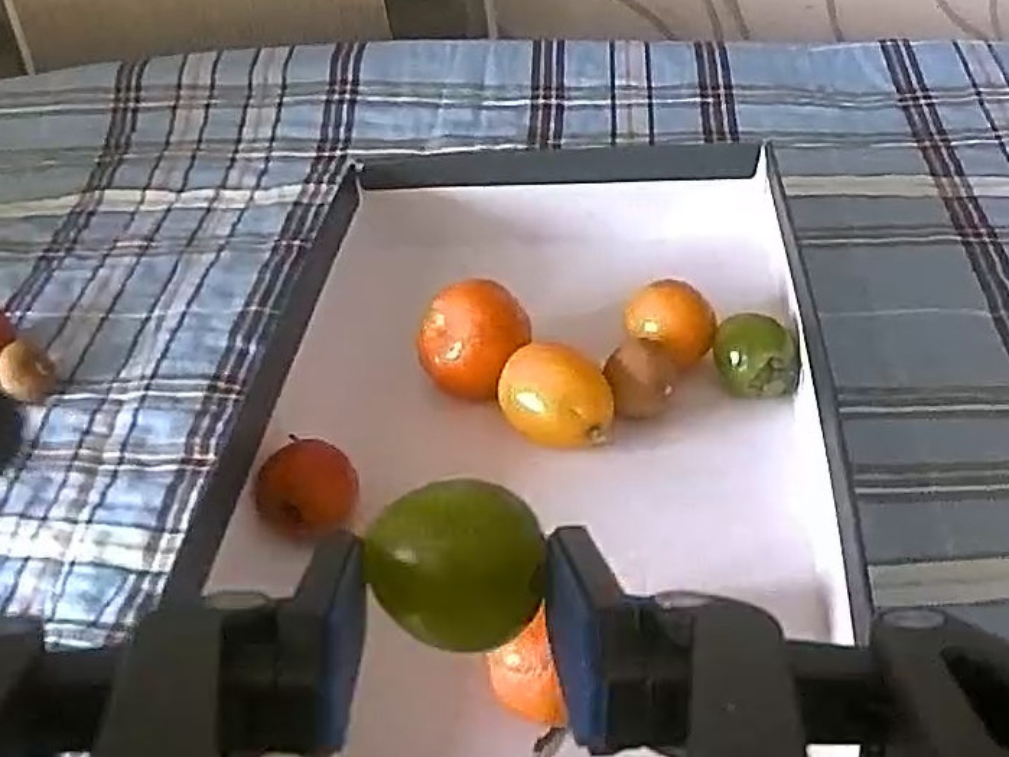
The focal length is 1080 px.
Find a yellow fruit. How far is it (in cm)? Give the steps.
Location: (555, 392)
Opposite edges: (498, 395), (612, 395)
Apparent size = 612 − 498 = 114 px
Actual size ≈ 3.6 cm
Distance from the camera = focal length × actual size ÷ apparent size = 1080 × 3.6 ÷ 114 = 34.1 cm
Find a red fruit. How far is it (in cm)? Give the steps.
Location: (305, 490)
Opposite edges: (267, 522), (347, 459)
Apparent size = √((347 − 267)² + (522 − 459)²) = 102 px
Actual size ≈ 3.1 cm
Distance from the camera = focal length × actual size ÷ apparent size = 1080 × 3.1 ÷ 102 = 32.8 cm
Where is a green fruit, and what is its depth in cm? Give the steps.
Location: (449, 549)
Opposite edges: (454, 480), (454, 650)
Apparent size = 650 − 480 = 170 px
Actual size ≈ 2.3 cm
Distance from the camera = focal length × actual size ÷ apparent size = 1080 × 2.3 ÷ 170 = 14.6 cm
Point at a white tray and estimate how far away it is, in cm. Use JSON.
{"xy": [715, 497], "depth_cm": 31.5}
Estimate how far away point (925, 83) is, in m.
0.501
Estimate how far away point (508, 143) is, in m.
0.519
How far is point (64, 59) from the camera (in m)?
0.736
